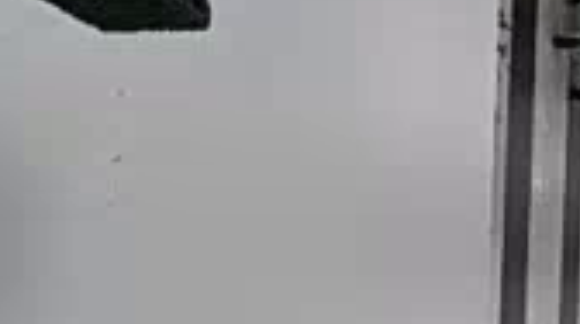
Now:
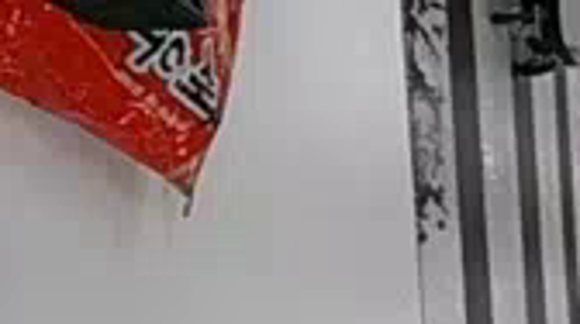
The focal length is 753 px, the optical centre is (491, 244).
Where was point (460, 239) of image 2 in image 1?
[502, 257]
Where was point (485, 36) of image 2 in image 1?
[546, 58]
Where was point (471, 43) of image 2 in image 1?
[532, 64]
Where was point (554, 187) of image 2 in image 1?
out of view
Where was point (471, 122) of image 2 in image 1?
[524, 142]
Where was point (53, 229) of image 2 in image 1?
[174, 269]
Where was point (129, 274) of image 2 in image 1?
[236, 314]
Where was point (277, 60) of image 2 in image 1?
[387, 98]
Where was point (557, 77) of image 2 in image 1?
out of view
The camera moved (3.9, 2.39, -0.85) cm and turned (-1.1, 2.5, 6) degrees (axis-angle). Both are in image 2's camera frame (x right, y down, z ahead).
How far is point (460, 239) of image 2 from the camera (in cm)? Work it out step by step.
Match in image 1: (502, 257)
Lens distortion: small
With the camera's turn undone = (502, 257) rotated by (1.1, -2.5, -6) degrees = (470, 243)
Disparity in x = 470 - 460 = 10 px
Pixels from centre = 470 - 491 = -21 px
Depth = (focal length · move right - pixels from centre · move ahead) / disparity = (753 · 3.9 - (-21) · (-0.85)) / 10 = (2936.7 - 17.85) / 10 = 2918.85 / 10 = 291.9 cm
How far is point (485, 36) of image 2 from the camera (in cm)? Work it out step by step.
Match in image 1: (546, 58)
Lens distortion: small
With the camera's turn undone = (546, 58) rotated by (1.1, -2.5, -6) degrees = (493, 40)
Disparity in x = 493 - 485 = 8 px, too small to triangulate
Estimated depth ≈ 335.2 cm
